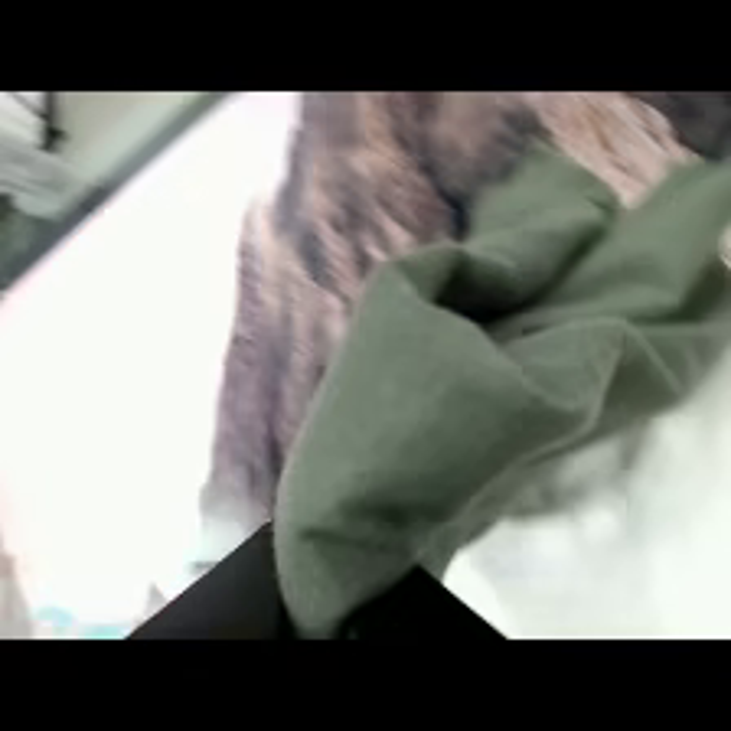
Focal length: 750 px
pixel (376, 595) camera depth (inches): 5.5
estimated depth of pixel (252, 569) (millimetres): 153
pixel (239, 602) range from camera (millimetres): 138
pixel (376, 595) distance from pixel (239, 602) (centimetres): 2.6
